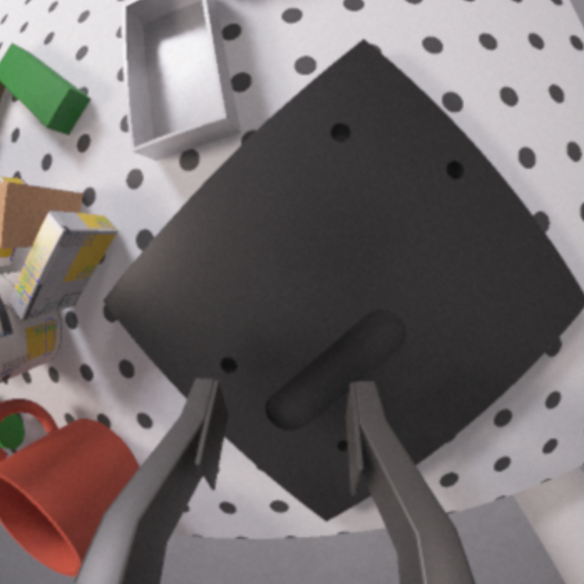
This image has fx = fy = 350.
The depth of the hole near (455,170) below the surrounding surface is 1.2 centimetres.
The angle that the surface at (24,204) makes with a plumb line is 0 deg.
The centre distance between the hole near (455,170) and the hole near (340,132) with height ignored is 5.5 centimetres.
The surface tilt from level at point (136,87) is 89 deg.
